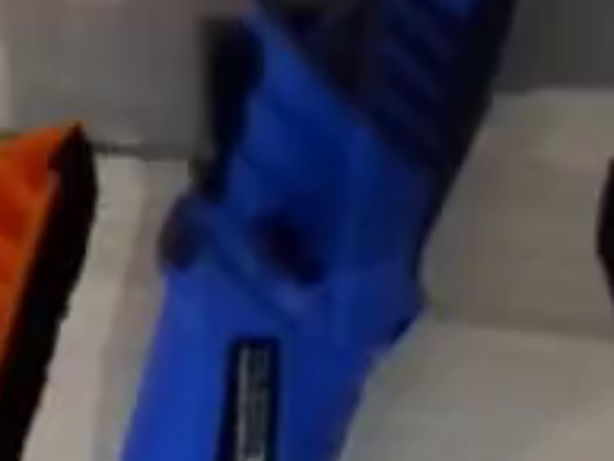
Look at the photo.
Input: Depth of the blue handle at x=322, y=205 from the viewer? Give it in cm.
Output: Close to 21.2 centimeters.
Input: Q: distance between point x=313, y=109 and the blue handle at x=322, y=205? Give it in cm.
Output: Looks like 1.9 centimeters.
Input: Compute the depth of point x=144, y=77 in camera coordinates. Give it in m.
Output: I'd say 0.239 meters.
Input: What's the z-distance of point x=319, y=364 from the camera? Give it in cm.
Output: I'd estimate 23.0 centimeters.
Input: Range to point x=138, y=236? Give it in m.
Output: About 0.262 meters.
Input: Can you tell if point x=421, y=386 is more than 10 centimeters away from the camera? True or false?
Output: true
